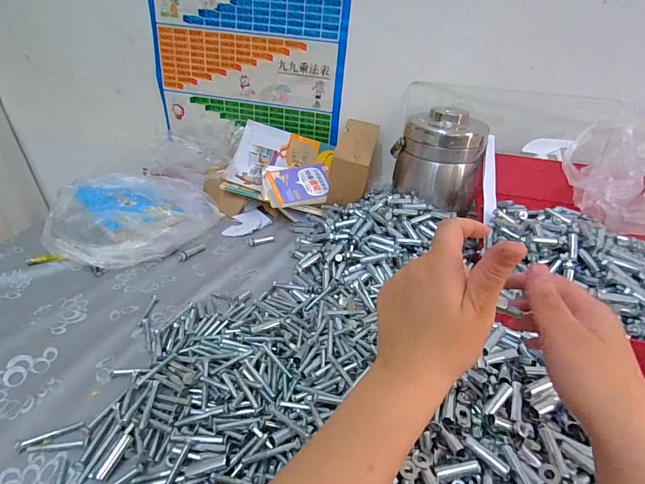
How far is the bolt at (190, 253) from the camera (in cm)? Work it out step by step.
Edges: (178, 258), (205, 245)
True span ≈ 5.4 cm
Span in pixels = √((205 - 178)² + (258 - 245)²) = 30 px
Focal length ≈ 360 px
Depth = focal length · true span / span in pixels = 360 · 5.4 / 30 = 64.8 cm
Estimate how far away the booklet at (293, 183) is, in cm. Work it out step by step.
Edges: (266, 191), (329, 181)
True span ≈ 13.1 cm
Span in pixels = √((329 - 266)² + (191 - 181)²) = 64 px
Depth = focal length · true span / span in pixels = 360 · 13.1 / 64 = 73.7 cm
